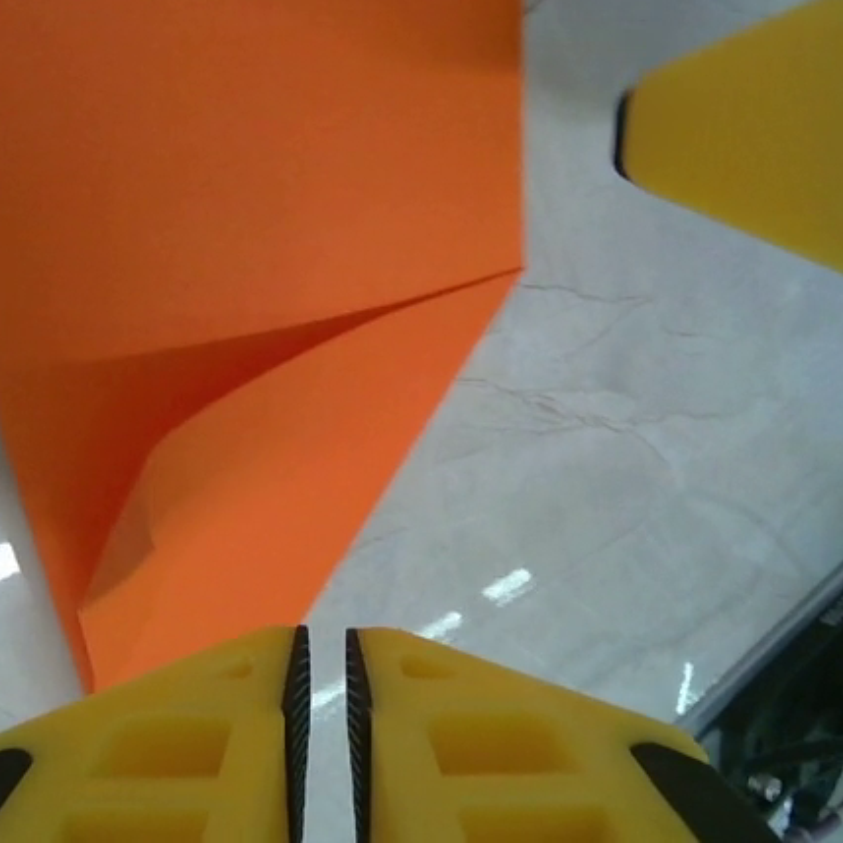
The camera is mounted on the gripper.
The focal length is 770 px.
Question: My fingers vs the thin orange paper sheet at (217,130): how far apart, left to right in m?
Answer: left 0.017 m

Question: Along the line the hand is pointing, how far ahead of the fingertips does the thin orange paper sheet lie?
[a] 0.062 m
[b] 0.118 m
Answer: a

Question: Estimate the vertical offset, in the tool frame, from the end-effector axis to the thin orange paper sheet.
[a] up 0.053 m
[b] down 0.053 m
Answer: a

